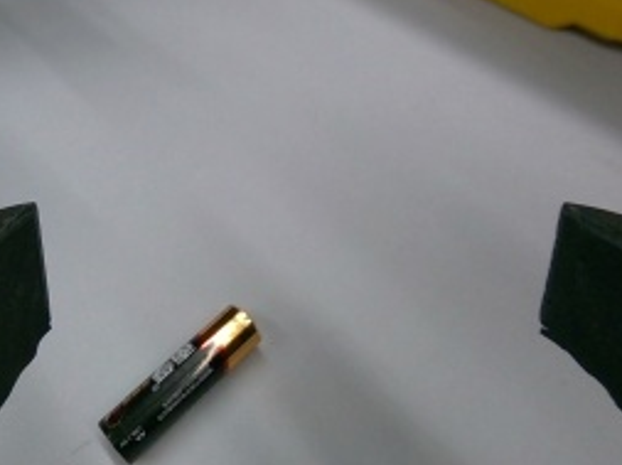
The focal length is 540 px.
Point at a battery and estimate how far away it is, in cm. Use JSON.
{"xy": [180, 382], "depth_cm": 14.3}
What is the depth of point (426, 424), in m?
0.144
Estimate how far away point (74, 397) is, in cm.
15.3
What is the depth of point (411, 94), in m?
0.222
